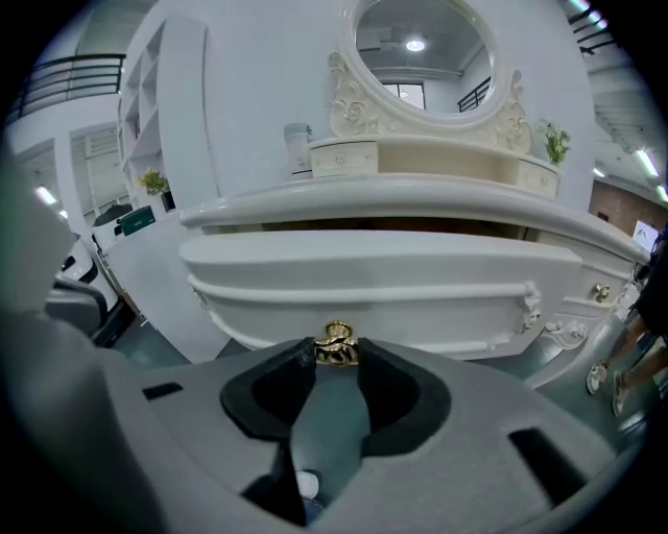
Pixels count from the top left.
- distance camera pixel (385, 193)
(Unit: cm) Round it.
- Around 11 cm
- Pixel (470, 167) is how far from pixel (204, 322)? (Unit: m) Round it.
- Around 1.23 m
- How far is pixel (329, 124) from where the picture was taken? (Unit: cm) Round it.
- Around 42 cm
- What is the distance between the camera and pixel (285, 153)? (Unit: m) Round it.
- Around 0.52 m
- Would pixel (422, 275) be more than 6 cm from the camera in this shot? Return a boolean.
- True
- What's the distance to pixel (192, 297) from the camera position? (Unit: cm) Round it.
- Around 59 cm
